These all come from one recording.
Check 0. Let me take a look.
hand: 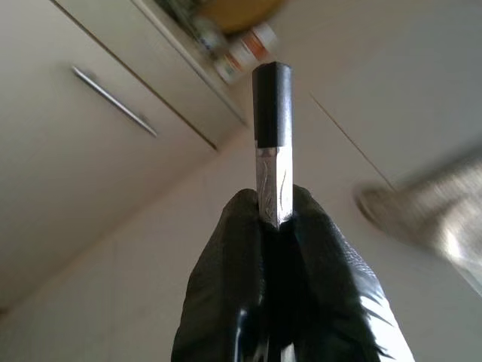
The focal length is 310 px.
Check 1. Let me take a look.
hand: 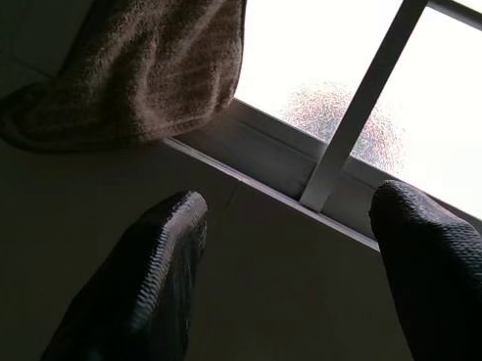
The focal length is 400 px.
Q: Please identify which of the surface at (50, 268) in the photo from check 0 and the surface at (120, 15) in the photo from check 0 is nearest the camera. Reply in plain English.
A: Should be the surface at (120, 15) in the photo from check 0.
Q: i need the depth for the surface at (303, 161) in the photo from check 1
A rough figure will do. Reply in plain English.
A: That's 351 mm.
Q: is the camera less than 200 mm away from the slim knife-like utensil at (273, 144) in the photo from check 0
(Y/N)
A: Y
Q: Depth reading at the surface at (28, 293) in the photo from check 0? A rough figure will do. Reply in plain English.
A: It's 859 mm away.
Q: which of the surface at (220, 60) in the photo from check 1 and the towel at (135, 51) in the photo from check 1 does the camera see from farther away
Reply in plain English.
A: I'd go with the surface at (220, 60) in the photo from check 1.
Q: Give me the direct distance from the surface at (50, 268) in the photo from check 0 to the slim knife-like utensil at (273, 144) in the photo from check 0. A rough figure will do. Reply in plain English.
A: It's about 968 mm.
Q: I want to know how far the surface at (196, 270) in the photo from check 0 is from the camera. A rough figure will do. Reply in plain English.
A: I'd say 64 mm.
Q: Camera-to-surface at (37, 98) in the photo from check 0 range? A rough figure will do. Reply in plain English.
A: Close to 462 mm.
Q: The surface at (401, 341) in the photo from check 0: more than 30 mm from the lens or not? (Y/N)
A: Y
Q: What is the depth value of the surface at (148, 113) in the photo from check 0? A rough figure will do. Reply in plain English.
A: Its depth is about 515 mm.
